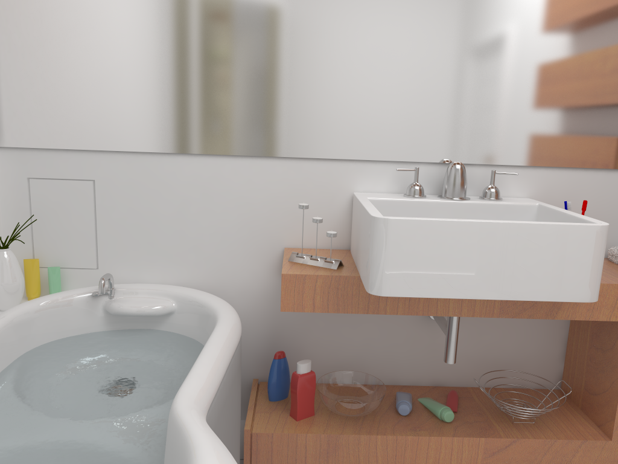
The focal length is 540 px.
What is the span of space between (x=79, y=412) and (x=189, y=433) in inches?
21.1

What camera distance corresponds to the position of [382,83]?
73.8 inches

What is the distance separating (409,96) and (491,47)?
0.33m

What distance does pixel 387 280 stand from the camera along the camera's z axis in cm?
146

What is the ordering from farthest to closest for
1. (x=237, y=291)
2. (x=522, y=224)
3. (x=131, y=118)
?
(x=237, y=291)
(x=131, y=118)
(x=522, y=224)

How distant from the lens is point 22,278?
1855 mm

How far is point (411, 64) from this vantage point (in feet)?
6.12

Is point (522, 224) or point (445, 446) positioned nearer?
point (522, 224)

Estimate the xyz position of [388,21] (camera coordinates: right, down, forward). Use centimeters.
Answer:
(27, -72, 184)

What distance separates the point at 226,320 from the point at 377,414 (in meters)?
0.67

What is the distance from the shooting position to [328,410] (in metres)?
1.90

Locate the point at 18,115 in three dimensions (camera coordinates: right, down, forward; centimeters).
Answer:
(-102, -41, 187)

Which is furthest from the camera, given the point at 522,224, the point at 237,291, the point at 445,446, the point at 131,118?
the point at 237,291

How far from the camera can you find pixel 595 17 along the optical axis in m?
1.85

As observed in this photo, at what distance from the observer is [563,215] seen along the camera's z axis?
5.45ft

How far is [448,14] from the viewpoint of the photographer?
1835 millimetres

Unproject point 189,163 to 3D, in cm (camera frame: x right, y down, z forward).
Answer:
(-43, -25, 193)

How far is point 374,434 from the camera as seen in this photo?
1762 millimetres

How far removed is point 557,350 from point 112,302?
1.68 metres

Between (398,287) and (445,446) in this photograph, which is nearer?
(398,287)

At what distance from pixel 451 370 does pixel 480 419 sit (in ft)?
0.84

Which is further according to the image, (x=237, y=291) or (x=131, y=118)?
(x=237, y=291)

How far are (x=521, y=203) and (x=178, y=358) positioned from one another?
125 cm
